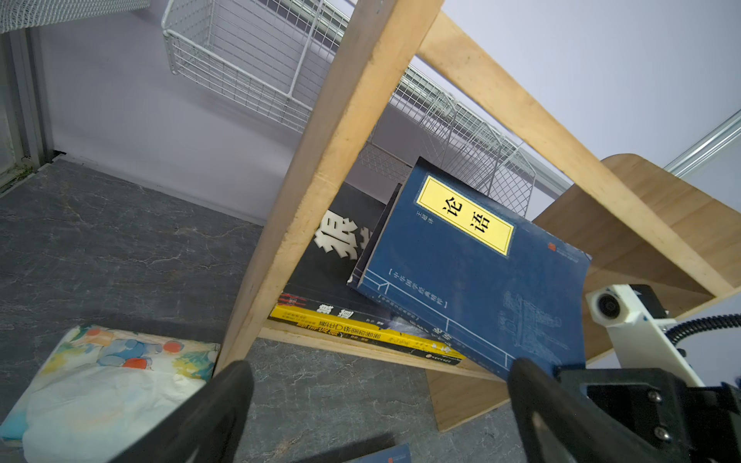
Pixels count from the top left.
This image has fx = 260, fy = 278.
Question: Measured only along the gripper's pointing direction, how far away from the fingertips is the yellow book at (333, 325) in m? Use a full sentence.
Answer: The gripper's remaining advance to be level with the yellow book at (333, 325) is 0.098 m.

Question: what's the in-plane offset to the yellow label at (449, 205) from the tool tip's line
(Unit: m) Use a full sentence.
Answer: The in-plane displacement between the gripper axis and the yellow label at (449, 205) amounts to 0.063 m right and 0.007 m up.

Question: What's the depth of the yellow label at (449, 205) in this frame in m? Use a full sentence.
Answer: In this image, the depth of the yellow label at (449, 205) is roughly 0.215 m.

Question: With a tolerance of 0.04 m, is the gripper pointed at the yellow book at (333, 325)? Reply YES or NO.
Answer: NO

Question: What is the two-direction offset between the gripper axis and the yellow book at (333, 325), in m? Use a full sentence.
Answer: To center the yellow book at (333, 325) on the tool axis, the gripper moves 0.032 m left and 0.076 m down.

